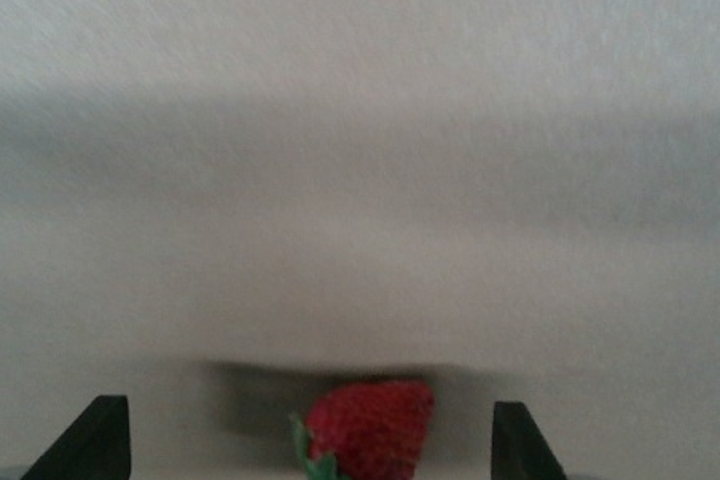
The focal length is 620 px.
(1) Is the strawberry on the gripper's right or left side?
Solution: Right, as far as I can tell.
